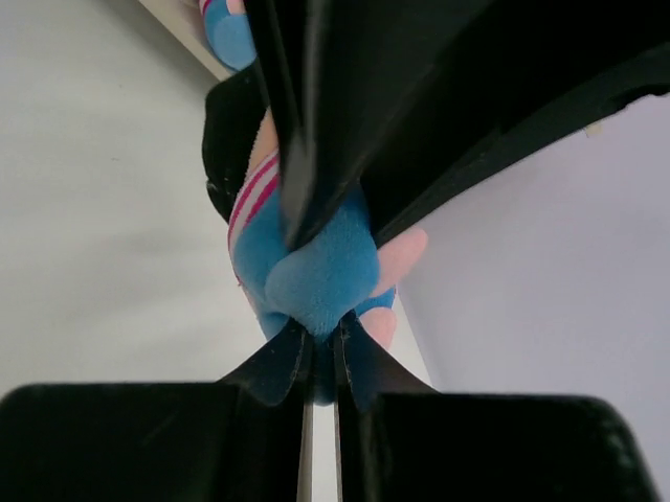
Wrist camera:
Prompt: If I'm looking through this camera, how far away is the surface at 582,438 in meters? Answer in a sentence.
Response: As far as I can tell, the surface at 582,438 is 0.032 meters from the camera.

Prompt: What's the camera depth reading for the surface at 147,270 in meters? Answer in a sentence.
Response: The surface at 147,270 has a depth from the camera of 0.349 meters.

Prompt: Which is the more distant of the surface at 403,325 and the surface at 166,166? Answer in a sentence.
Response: In terms of distance to the camera, between the surface at 403,325 and the surface at 166,166 the larger belongs to the surface at 403,325.

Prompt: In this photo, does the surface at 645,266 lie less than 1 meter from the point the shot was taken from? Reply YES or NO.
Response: YES

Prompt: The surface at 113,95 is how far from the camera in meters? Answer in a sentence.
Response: The scene depth at the surface at 113,95 is 0.385 meters.

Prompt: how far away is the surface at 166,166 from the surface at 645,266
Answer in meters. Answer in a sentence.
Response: The surface at 645,266 and the surface at 166,166 are 0.591 meters apart.

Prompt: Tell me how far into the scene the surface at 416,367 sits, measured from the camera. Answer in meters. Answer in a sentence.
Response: In this image, the depth of the surface at 416,367 is roughly 0.664 meters.

